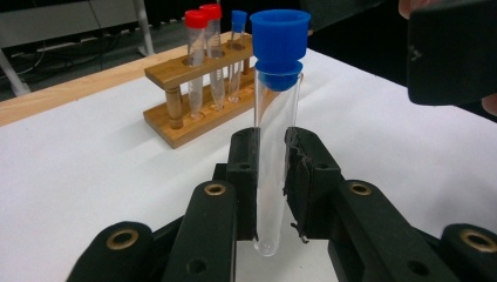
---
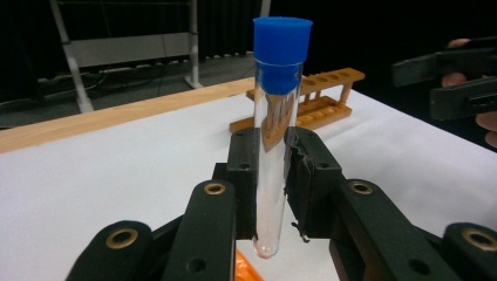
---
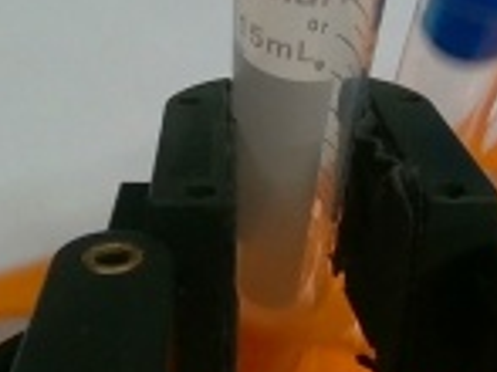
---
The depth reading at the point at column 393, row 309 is 0.077 m.
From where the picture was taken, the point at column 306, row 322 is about 0.109 m away.
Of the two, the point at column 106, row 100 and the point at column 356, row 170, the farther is the point at column 106, row 100.
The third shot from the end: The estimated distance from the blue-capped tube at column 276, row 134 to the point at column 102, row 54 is 2.071 m.
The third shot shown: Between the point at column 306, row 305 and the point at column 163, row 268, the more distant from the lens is the point at column 306, row 305.
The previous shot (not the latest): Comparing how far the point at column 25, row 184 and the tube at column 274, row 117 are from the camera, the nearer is the tube at column 274, row 117.
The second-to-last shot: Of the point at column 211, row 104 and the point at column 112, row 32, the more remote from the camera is the point at column 112, row 32.
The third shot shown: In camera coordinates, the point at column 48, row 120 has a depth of 0.203 m.
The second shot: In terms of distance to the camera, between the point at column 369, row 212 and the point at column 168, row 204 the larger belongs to the point at column 168, row 204.
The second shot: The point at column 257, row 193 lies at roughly 0.084 m from the camera.
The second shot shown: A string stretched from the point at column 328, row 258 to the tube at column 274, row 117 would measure 0.231 m.
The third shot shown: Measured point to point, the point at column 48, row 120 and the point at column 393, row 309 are 0.148 m apart.
